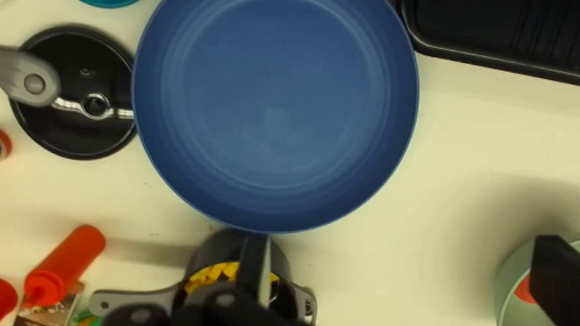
At what distance from the camera does point (220,190) appear, in m?
0.475 m
Identify the one closer to the camera: the pale strip at pixel (264,274) or point (149,147).
the pale strip at pixel (264,274)
Estimate, in the real 3D scene, the distance from the pale strip at pixel (264,274) to point (386,323). [m]
0.438 m
Compare the depth of point (351,319) and point (371,72); which is closer to the camera?
point (371,72)
Estimate the camera's range to point (434,307). [m]
0.526 m
